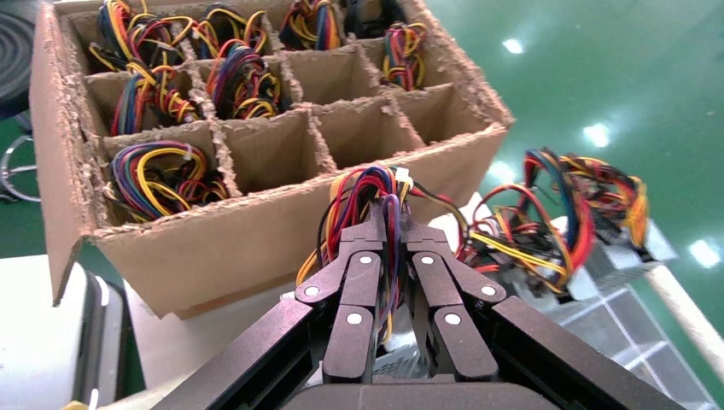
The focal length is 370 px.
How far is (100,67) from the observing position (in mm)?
369

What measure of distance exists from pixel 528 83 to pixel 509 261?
1822 mm

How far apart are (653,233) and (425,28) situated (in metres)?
0.344

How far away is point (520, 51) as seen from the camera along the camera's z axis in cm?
195.9

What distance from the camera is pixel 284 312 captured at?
0.092m

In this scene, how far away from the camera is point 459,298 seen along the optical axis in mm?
95

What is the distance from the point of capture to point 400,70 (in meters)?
0.417

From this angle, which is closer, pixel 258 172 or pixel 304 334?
pixel 304 334

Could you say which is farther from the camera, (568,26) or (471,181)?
(568,26)

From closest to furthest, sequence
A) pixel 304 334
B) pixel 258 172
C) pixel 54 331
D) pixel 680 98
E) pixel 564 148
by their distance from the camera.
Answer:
pixel 304 334 → pixel 258 172 → pixel 54 331 → pixel 564 148 → pixel 680 98

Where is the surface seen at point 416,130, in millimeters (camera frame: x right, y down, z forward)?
(68, -103, 488)

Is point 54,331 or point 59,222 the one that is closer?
point 59,222

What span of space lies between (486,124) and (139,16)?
14.71 inches

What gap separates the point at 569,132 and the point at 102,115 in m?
1.882

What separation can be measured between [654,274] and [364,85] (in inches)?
17.54

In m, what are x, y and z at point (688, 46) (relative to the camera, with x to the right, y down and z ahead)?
(2.034, -1.021, 2.318)

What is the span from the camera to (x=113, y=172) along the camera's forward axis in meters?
0.280

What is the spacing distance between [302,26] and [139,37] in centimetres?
17.8

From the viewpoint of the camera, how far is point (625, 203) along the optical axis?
14.59 inches

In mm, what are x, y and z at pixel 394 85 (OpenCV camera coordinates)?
(34, -141, 426)

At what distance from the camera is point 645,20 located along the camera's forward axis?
7.770 ft

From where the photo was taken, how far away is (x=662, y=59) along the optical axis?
2.194m

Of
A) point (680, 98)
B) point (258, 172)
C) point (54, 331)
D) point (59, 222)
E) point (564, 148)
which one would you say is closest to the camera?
point (59, 222)
